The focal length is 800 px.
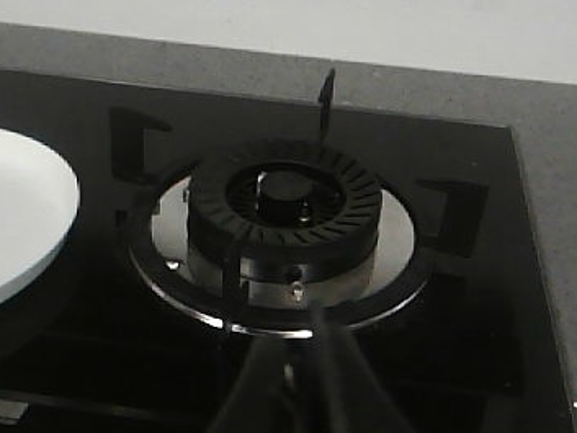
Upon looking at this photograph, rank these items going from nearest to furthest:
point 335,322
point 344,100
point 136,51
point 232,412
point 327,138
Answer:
1. point 232,412
2. point 335,322
3. point 327,138
4. point 344,100
5. point 136,51

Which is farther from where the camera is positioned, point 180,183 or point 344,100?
point 344,100

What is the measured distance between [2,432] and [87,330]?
0.07m

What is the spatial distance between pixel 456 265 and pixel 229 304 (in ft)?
0.46

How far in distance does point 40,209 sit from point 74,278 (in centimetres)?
5.2

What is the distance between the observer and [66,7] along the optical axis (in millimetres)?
707

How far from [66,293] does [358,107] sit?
29.1 centimetres

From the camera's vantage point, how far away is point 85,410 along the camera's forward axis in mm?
360

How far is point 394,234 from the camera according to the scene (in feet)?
1.53

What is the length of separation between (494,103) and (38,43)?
38.6 centimetres

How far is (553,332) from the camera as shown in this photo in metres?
0.42

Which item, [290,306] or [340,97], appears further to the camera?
[340,97]

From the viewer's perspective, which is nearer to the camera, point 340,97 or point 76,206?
point 76,206

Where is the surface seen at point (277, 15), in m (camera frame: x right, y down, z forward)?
(-0.010, -0.174, 0.689)

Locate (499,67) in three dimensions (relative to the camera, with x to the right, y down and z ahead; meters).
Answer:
(0.183, -0.129, 0.694)

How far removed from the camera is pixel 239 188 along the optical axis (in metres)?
0.46

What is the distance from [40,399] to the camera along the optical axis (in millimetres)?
364

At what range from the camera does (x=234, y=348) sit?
0.40m

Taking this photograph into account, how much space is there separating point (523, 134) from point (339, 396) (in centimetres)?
55.1

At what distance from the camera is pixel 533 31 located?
0.67m

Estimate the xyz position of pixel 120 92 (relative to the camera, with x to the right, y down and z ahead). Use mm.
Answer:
(-129, -95, 613)

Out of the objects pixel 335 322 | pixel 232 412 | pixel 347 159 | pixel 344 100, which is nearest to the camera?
pixel 232 412

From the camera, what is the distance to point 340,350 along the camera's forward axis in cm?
9.9
